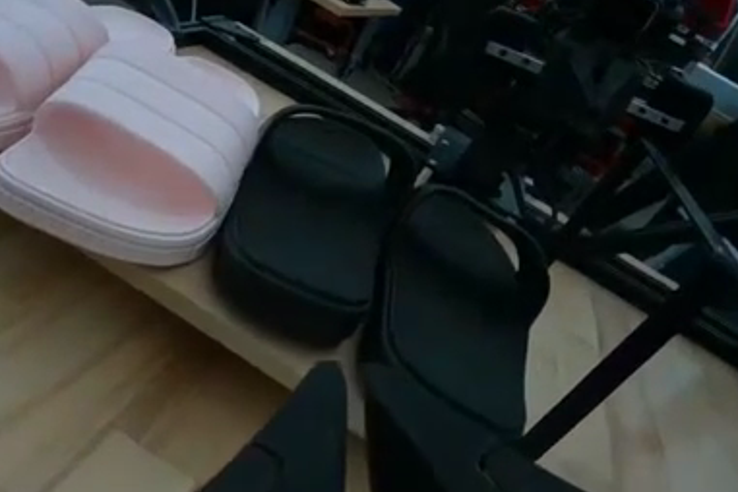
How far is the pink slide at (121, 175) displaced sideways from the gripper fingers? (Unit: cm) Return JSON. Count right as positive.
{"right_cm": -9.3}
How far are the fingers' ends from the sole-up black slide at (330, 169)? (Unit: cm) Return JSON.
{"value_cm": 30.3}
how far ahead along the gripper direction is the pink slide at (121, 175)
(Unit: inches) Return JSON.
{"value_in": 7.6}
